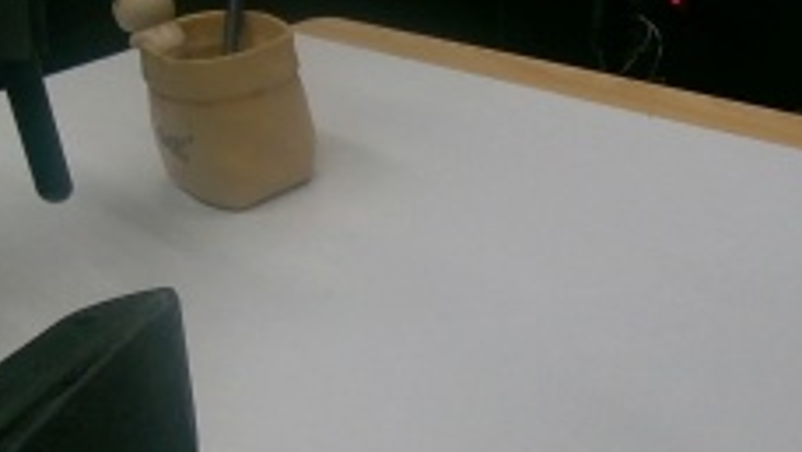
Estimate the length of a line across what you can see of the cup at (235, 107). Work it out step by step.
Physical span: about 7.0 cm
Edges: (156, 125), (303, 92)
Span in the image = sqrt((303 - 156)^2 + (125 - 92)^2) = 151 px
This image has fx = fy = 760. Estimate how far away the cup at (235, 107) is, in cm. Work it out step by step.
Distance = focal length * physical span / span in the image = 760 * 7.0 / 151 = 35.2 cm
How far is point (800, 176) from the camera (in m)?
0.380
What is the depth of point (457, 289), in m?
0.311
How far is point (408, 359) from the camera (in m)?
0.276
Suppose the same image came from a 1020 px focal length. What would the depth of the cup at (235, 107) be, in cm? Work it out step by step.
Distance = focal length * physical span / span in the image = 1020 * 7.0 / 151 = 47.3 cm
